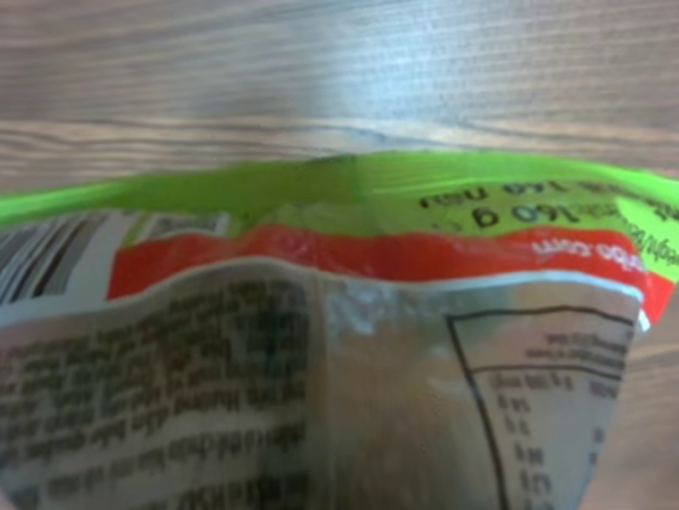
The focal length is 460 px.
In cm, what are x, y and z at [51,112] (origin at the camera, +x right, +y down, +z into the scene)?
(-17.2, -8.5, 27.8)

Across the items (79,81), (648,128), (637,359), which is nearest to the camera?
(79,81)

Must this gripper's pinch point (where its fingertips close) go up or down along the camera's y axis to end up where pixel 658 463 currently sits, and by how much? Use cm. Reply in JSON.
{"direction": "down", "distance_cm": 14.1}

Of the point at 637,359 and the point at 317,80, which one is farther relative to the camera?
the point at 637,359

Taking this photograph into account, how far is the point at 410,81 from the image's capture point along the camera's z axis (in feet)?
0.932

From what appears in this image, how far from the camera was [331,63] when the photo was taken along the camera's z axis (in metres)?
0.279

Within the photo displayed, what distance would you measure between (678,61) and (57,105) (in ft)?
1.280

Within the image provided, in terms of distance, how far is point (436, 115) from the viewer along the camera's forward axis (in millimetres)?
290

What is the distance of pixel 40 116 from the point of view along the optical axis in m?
0.279

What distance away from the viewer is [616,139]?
30.0 cm

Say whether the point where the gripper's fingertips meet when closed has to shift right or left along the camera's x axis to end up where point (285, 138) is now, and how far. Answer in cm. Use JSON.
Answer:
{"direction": "left", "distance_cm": 3.6}

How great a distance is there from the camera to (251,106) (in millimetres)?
283

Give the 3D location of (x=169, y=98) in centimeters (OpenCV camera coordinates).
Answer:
(-10.3, -9.4, 28.0)

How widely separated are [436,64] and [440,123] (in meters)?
0.036

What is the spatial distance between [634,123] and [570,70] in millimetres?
59

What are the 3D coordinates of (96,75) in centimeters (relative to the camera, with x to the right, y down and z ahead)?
(-14.3, -10.6, 27.4)

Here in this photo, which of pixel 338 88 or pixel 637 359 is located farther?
pixel 637 359

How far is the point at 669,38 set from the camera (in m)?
0.285

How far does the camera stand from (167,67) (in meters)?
0.275

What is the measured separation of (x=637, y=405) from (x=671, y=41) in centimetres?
26.8

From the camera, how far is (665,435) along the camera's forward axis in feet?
1.203

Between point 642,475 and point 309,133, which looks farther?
point 642,475

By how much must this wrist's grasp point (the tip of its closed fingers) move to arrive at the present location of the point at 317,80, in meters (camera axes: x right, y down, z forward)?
(-0.015, -0.141, 0.186)

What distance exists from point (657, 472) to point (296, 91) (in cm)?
42.0

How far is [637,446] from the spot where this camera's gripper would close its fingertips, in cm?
38.7

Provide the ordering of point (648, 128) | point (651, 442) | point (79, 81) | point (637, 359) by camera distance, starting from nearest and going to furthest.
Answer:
point (79, 81) < point (648, 128) < point (637, 359) < point (651, 442)

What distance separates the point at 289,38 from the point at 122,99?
4.20 inches
